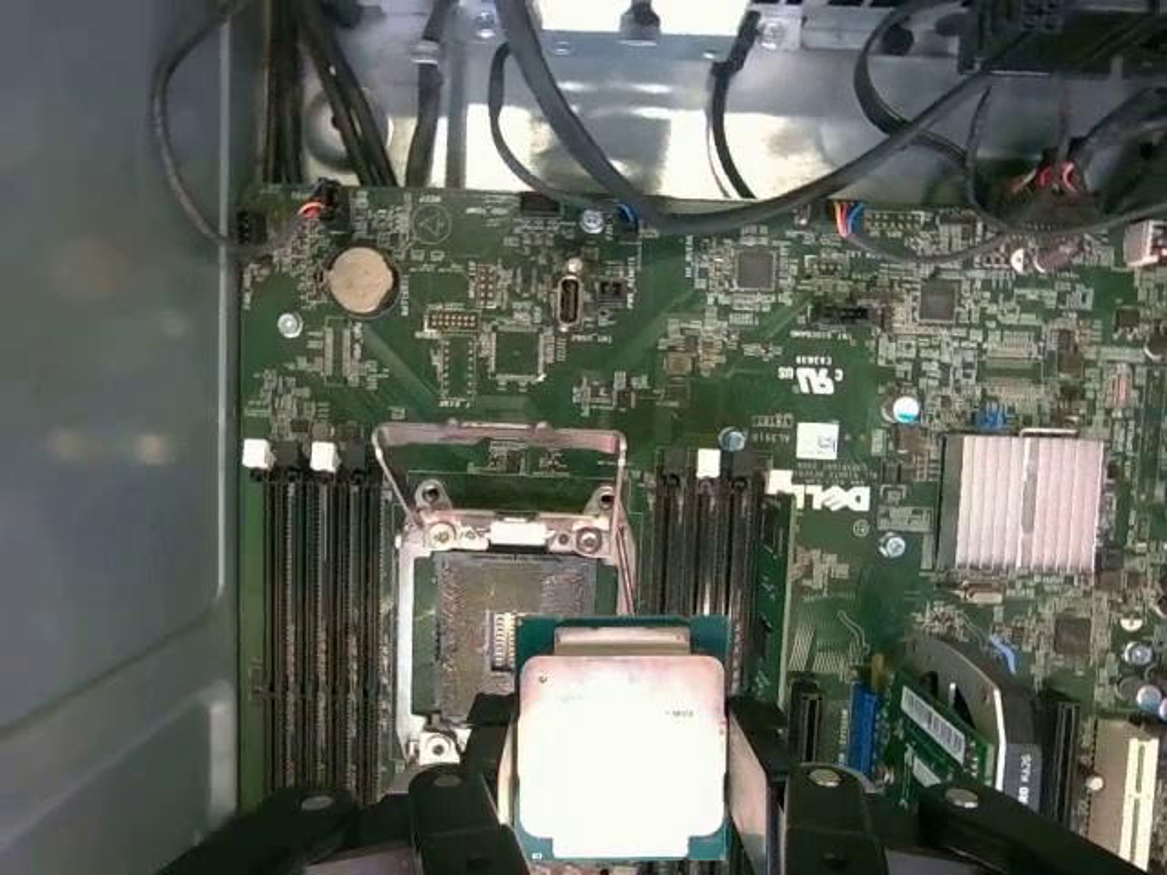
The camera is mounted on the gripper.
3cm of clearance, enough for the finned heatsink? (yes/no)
no
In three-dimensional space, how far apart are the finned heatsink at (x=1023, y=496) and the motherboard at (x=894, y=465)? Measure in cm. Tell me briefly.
The real-world distance between the finned heatsink at (x=1023, y=496) and the motherboard at (x=894, y=465) is approximately 3.9cm.
